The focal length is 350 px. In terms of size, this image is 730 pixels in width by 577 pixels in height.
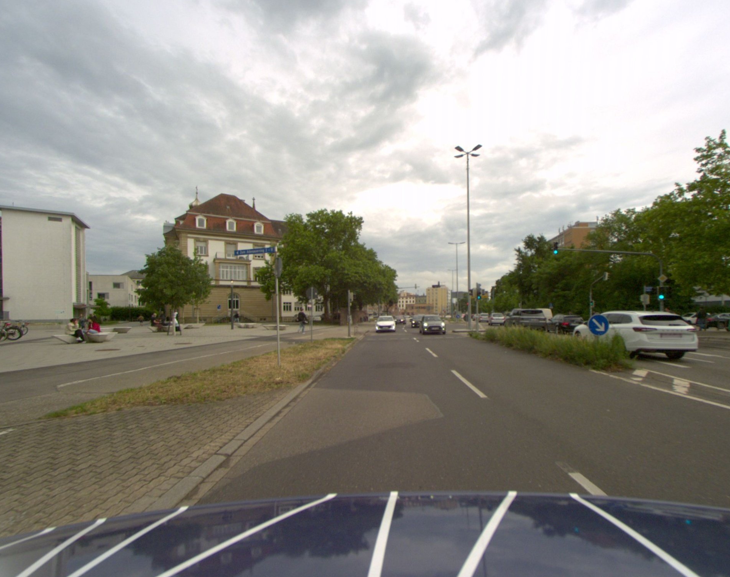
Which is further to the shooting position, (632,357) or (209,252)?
(209,252)

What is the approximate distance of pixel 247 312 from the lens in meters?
58.1

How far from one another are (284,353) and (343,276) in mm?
33785

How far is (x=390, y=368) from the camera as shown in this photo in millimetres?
10414

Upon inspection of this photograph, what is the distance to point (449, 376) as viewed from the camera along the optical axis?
28.5 feet

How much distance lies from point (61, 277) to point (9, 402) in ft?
146

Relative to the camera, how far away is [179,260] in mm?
23480

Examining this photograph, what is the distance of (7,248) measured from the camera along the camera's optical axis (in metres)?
40.7

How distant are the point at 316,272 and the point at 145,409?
36924mm

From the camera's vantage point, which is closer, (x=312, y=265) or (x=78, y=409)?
(x=78, y=409)

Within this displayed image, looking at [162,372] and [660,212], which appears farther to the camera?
[660,212]

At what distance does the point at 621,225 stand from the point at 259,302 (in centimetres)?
5420

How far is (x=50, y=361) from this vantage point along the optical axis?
38.6 ft

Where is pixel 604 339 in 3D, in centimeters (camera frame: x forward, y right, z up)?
(1089, 799, -169)

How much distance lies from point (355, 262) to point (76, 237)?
3297 centimetres

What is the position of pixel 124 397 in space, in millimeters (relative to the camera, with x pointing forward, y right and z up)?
(6731, -4390, -2036)

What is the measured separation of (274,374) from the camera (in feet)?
31.0

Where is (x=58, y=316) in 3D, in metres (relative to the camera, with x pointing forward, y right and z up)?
(41.77, -33.51, -3.23)

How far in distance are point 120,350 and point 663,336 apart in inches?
744

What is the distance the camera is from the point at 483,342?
17.2m

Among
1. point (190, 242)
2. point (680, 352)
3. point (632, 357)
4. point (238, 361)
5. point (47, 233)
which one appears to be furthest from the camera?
point (190, 242)

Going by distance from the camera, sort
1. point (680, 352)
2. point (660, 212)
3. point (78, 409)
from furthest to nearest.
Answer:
point (660, 212), point (680, 352), point (78, 409)

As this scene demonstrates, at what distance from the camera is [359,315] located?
61021 millimetres
